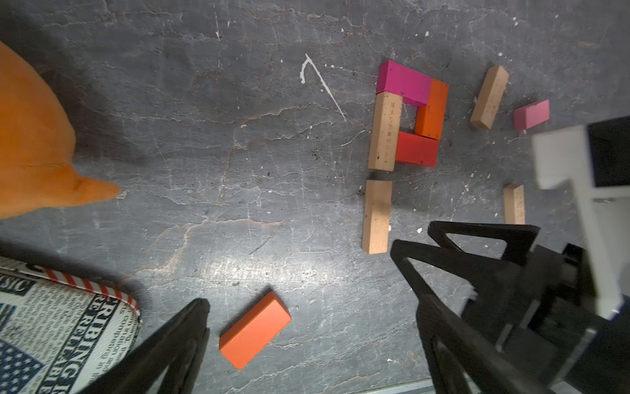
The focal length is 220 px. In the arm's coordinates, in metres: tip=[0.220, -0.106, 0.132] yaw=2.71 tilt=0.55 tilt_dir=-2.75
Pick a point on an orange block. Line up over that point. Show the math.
Orange block: at (263, 322)
Where the gripper would land: (264, 235)
Gap right in the picture ≈ -0.005 m
Gap up in the picture ≈ -0.071 m
Picture right, in the arm's axes = (cos(yaw), sin(yaw)) = (cos(2.71), sin(2.71)) = (-0.908, 0.418)
Picture up, in the arm's axes = (-sin(yaw), cos(yaw)) = (-0.418, -0.908)
Move = gap right · picture right + gap up · picture up = -0.005 · (-0.908, 0.418) + (-0.071) · (-0.418, -0.908) = (0.034, 0.062) m
Target = tip + move = (0.220, -0.106) + (0.034, 0.062) = (0.254, -0.044) m
Length of the move = √(0.034² + 0.062²) = 0.071 m
Already lined up (within 0.02 m)? 0.071 ≥ 0.02, so no
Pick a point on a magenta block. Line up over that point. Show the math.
Magenta block: at (401, 81)
Where the gripper would land: (264, 235)
Gap right in the picture ≈ 0.140 m
Gap up in the picture ≈ 0.144 m
Picture right, in the arm's axes = (cos(yaw), sin(yaw)) = (cos(2.71), sin(2.71)) = (-0.908, 0.418)
Picture up, in the arm's axes = (-sin(yaw), cos(yaw)) = (-0.418, -0.908)
Move = gap right · picture right + gap up · picture up = 0.140 · (-0.908, 0.418) + 0.144 · (-0.418, -0.908) = (-0.187, -0.072) m
Target = tip + move = (0.220, -0.106) + (-0.187, -0.072) = (0.033, -0.178) m
Length of the move = √((-0.187)² + (-0.072)²) = 0.200 m
Already lined up (within 0.02 m)? 0.200 ≥ 0.02, so no
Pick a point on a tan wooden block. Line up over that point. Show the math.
Tan wooden block: at (377, 187)
Where the gripper would land: (264, 235)
Gap right in the picture ≈ 0.116 m
Gap up in the picture ≈ 0.039 m
Picture right, in the arm's axes = (cos(yaw), sin(yaw)) = (cos(2.71), sin(2.71)) = (-0.908, 0.418)
Picture up, in the arm's axes = (-sin(yaw), cos(yaw)) = (-0.418, -0.908)
Move = gap right · picture right + gap up · picture up = 0.116 · (-0.908, 0.418) + 0.039 · (-0.418, -0.908) = (-0.122, 0.013) m
Target = tip + move = (0.220, -0.106) + (-0.122, 0.013) = (0.098, -0.093) m
Length of the move = √((-0.122)² + 0.013²) = 0.123 m
Already lined up (within 0.02 m)? 0.123 ≥ 0.02, so no
